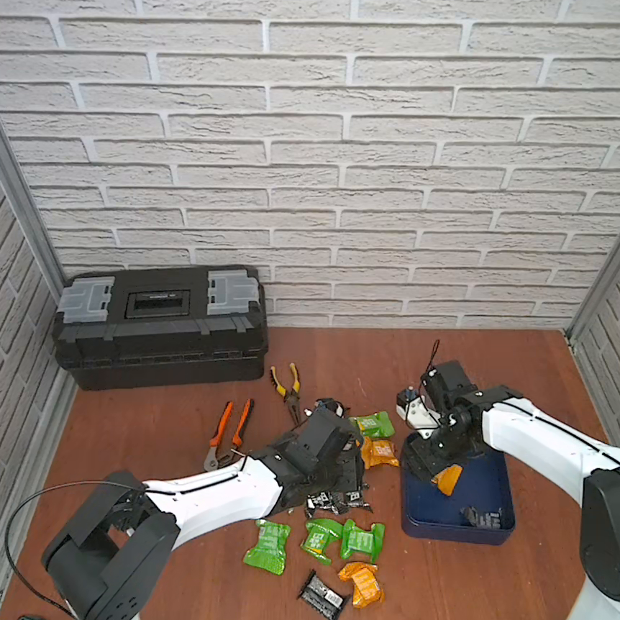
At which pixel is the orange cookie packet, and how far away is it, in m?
(366, 589), 0.843 m
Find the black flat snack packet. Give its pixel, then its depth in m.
(321, 597), 0.833 m
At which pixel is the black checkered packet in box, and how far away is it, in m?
(490, 520), 0.911 m
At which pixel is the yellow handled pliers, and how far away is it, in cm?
(297, 383), 111.6 cm
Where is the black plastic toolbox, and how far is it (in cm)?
(146, 326), 99.4 cm
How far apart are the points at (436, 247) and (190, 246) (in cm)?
51.9
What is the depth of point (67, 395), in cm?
113.4
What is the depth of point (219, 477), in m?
0.58
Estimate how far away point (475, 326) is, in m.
1.26
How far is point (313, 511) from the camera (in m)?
0.94
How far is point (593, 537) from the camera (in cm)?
51.1
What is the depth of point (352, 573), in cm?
85.6
